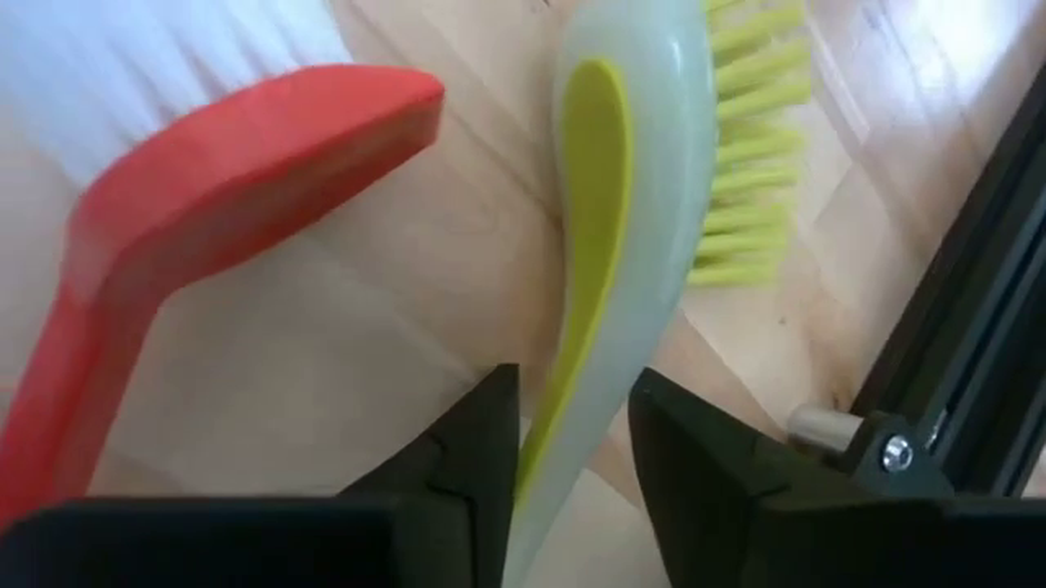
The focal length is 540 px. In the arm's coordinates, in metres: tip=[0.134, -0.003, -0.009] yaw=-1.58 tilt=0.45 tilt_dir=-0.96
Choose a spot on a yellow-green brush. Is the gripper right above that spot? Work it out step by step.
Yellow-green brush: pixel (613, 245)
Where the gripper would land: (575, 385)
Gap right in the image ≈ -0.003 m
Gap up in the image ≈ 0.028 m
Image right, in the arm's axes = (cos(yaw), sin(yaw)) = (cos(-1.58), sin(-1.58)) = (-0.009, -1.000)
Image up, in the arm's axes = (-sin(yaw), cos(yaw)) = (1.000, -0.009)
Move = gap right × image right + gap up × image up = -0.003 × (-0.009, -1.000) + 0.028 × (1.000, -0.009) = (0.028, 0.003) m
Target = tip + move = (0.134, -0.003) + (0.028, 0.003) = (0.162, 0.000) m
Distance to move = √(0.028² + 0.003²) = 0.028 m
Lined up (within 0.02 m)? 0.028 ≥ 0.02, so no
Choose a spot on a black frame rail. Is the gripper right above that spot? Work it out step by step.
Black frame rail: pixel (965, 311)
Where the gripper would land: (575, 385)
Gap right in the image ≈ 0.137 m
Gap up in the image ≈ 0.008 m
Image right, in the arm's axes = (cos(yaw), sin(yaw)) = (cos(-1.58), sin(-1.58)) = (-0.009, -1.000)
Image up, in the arm's axes = (-sin(yaw), cos(yaw)) = (1.000, -0.009)
Move = gap right × image right + gap up × image up = 0.137 × (-0.009, -1.000) + 0.008 × (1.000, -0.009) = (0.007, -0.137) m
Target = tip + move = (0.134, -0.003) + (0.007, -0.137) = (0.141, -0.140) m
Distance to move = √(0.007² + (-0.137)²) = 0.137 m
Lined up (within 0.02 m)? 0.137 ≥ 0.02, so no
